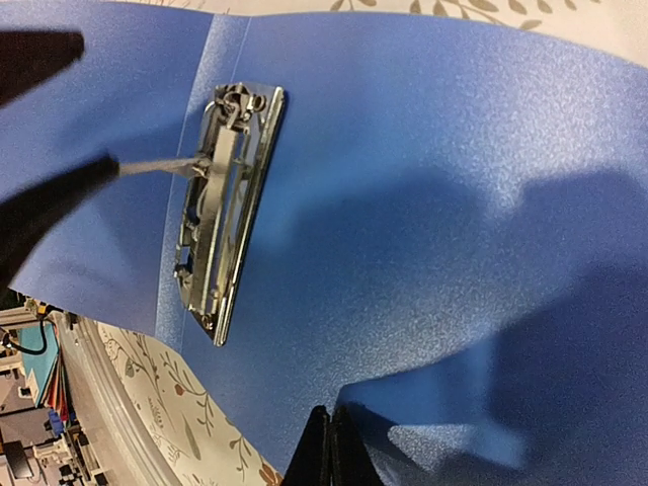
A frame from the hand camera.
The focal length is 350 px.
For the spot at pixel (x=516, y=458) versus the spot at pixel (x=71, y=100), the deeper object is the spot at pixel (x=71, y=100).
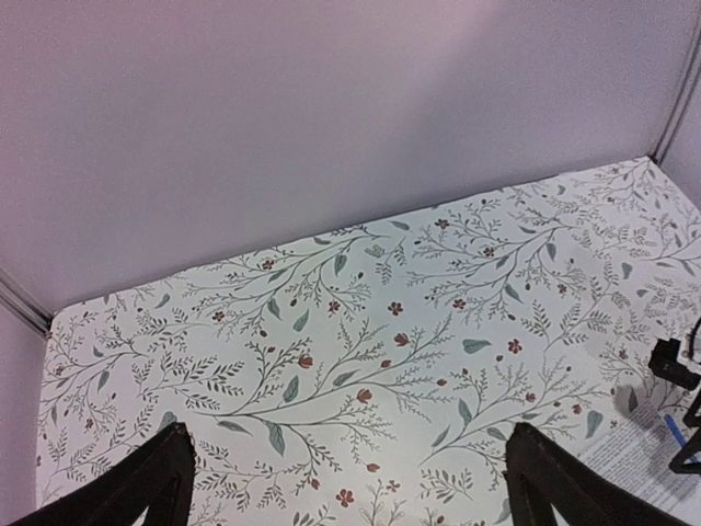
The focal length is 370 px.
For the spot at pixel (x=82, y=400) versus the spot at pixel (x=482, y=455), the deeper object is the spot at pixel (x=82, y=400).
